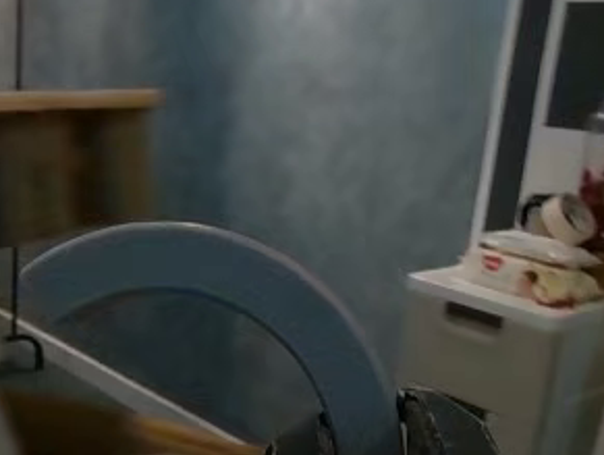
the spot at (x=289, y=298) distance from lens (cm): 10.1
range offset the spot at (x=7, y=129) behind the spot at (x=293, y=327) (cm): 17.7
depth reading for the spot at (x=472, y=306) (cm): 125.7
